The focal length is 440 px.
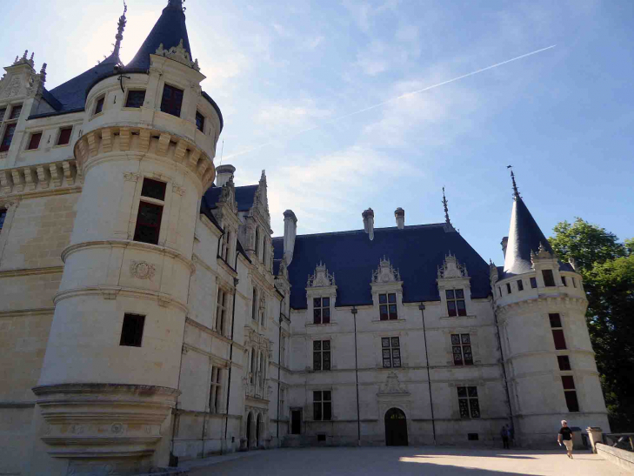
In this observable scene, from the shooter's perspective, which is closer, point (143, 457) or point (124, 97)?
point (143, 457)

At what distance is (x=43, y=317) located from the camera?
1413 centimetres

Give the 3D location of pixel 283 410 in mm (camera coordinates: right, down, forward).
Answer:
(-2231, 11632, 29402)

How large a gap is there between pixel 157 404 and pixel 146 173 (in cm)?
663

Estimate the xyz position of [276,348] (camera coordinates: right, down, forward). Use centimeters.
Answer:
(-263, 726, 2859)

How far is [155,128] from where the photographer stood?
1322 cm

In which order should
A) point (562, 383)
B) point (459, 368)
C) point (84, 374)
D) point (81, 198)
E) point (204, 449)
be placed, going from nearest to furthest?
point (84, 374) < point (81, 198) < point (204, 449) < point (562, 383) < point (459, 368)

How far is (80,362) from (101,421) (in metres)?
1.54

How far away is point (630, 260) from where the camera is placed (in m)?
28.6

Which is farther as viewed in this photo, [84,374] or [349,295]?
[349,295]

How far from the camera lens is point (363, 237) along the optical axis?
38442 mm

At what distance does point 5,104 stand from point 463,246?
3078 cm

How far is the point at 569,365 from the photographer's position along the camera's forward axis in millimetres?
24497

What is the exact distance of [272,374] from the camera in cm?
2726

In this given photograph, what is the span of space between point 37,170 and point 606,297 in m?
33.5

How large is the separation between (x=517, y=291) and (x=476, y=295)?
4723 mm

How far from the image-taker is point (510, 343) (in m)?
26.7

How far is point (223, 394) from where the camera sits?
1931 cm

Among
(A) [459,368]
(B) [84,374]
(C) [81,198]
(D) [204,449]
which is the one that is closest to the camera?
(B) [84,374]

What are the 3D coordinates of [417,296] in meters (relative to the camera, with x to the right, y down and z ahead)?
(7.44, 4.34, 32.41)

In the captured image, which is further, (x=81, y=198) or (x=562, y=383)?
(x=562, y=383)

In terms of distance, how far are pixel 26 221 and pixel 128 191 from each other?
578 centimetres

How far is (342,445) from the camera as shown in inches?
1138
